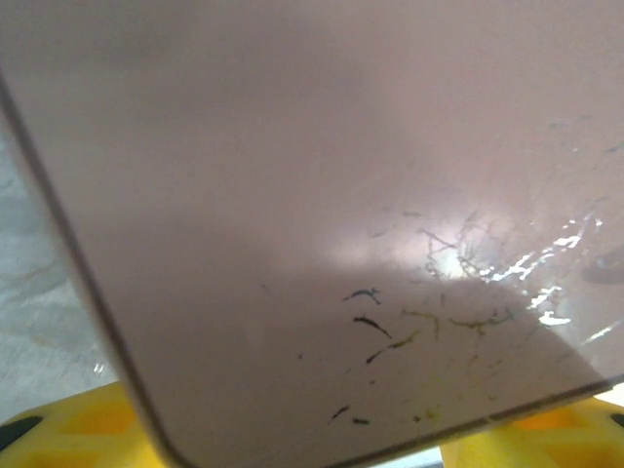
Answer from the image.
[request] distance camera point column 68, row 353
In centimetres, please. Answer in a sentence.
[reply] In this image, the depth of point column 68, row 353 is roughly 13.0 centimetres.
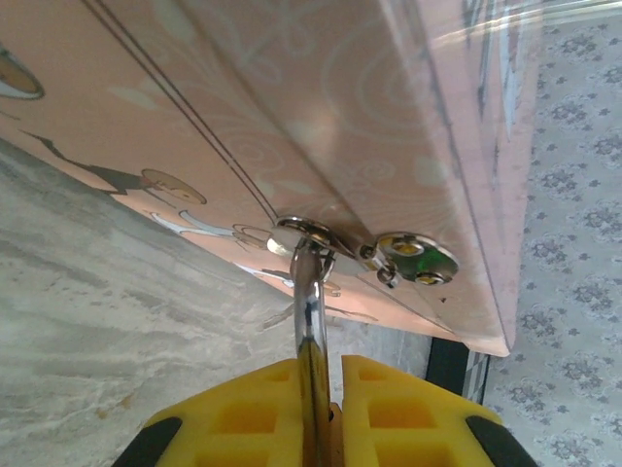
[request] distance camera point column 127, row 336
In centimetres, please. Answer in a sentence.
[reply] In this image, the depth of point column 127, row 336 is roughly 12.3 centimetres.
